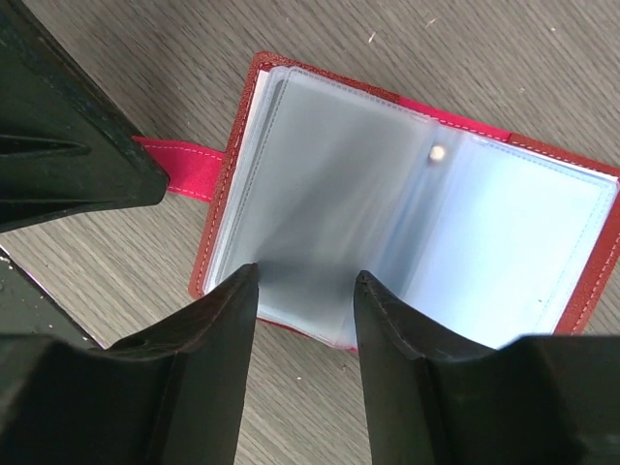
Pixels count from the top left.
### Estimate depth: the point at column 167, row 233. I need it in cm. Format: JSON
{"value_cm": 16.0}

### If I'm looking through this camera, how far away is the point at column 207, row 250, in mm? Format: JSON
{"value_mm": 157}

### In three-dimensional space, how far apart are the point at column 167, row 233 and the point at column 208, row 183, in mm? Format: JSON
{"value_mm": 29}

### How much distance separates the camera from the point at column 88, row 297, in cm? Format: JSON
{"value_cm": 16.7}

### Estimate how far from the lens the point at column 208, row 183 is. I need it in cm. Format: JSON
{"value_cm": 15.3}

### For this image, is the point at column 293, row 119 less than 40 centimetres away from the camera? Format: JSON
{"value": true}

